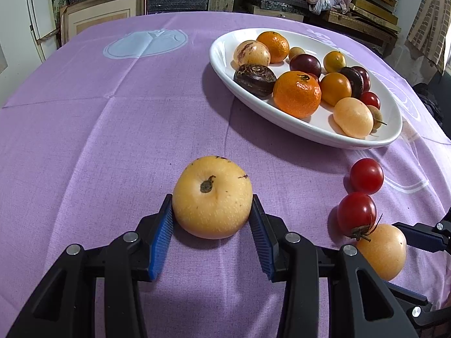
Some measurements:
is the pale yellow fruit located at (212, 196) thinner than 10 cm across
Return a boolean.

True

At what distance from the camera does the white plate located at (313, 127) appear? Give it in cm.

12.8

